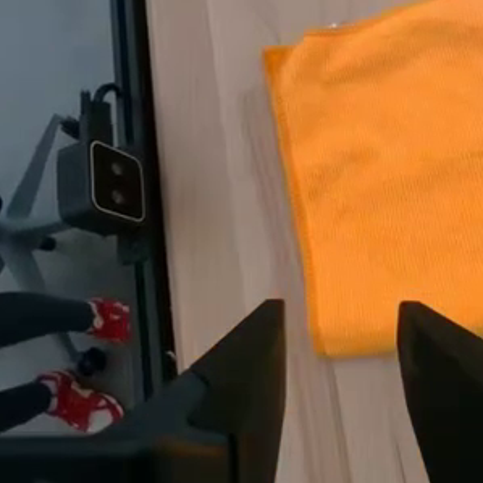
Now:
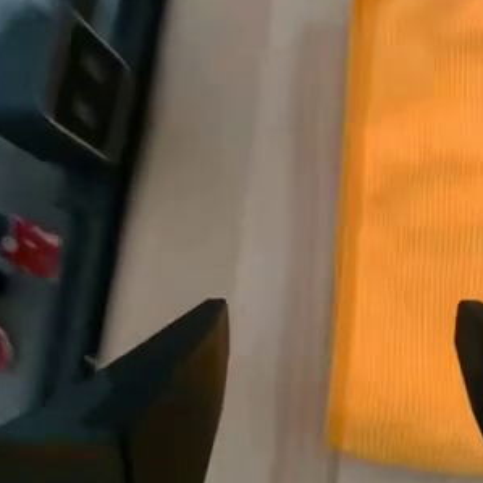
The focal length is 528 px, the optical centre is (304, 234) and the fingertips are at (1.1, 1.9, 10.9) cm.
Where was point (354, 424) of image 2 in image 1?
[327, 333]
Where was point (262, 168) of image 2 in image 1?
[239, 199]
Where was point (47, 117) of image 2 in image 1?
[100, 207]
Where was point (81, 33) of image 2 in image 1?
[100, 149]
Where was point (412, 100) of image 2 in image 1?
[316, 124]
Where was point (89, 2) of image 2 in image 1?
[105, 127]
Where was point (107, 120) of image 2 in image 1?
[138, 197]
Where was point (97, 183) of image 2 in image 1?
[141, 239]
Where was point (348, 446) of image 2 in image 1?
[329, 351]
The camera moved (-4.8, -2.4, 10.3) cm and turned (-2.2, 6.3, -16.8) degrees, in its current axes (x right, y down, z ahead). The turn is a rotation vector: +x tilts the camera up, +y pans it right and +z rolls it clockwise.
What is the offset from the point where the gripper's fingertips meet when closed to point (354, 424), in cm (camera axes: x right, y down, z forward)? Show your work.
In image 1: (327, 333)
Lens distortion: small
Without the rotation = (327, 333) rotated by (2.2, -6.3, 16.8) degrees = (243, 307)
Shift in y = 307 - 424 = -117 px
Pixels from centre = 307 - 234 = 73 px
Depth = (focal length · move down - pixels from centre · move ahead) / shift = (528 · (-2.4) - 73 · 10.3) / (-117) = (-1267.2 - 751.9) / (-117) = -2019.1 / (-117) = 17.3 cm
Right of the camera = (x - centre x) · depth / focal length = (354 - 304) · 17.3 / 528 = 1.6 cm
Down from the camera = (y - centre y) · depth / focal length = (424 - 234) · 17.3 / 528 = 6.2 cm
Offset = (right, down, depth) - fingertips = (1.6, 6.2, 17.3) - (1.1, 1.9, 10.9) = (0.5, 4.3, 6.4) cm
Between the fingers? no
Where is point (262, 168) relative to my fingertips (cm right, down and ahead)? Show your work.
In image 1: (239, 199)
Lens distortion: small
Without the rotation = (239, 199) rotated by (2.2, -6.3, 16.8) degrees = (196, 152)
Shift in x = 196 - 262 = -66 px
Pixels from centre = 196 - 304 = -108 px
Depth = (focal length · move right - pixels from centre · move ahead) / shift = (528 · (-4.8) - (-108) · 10.3) / (-66) = (-2534.4 - (-1112.4)) / (-66) = -1422 / (-66) = 21.5 cm
Right of the camera = (x - centre x) · depth / focal length = (262 - 304) · 21.5 / 528 = -1.7 cm
Down from the camera = (y - centre y) · depth / focal length = (168 - 234) · 21.5 / 528 = -2.7 cm
Offset = (right, down, depth) - fingertips = (-1.7, -2.7, 21.5) - (1.1, 1.9, 10.9) = (-2.8, -4.6, 10.6) cm
Between the fingers? no
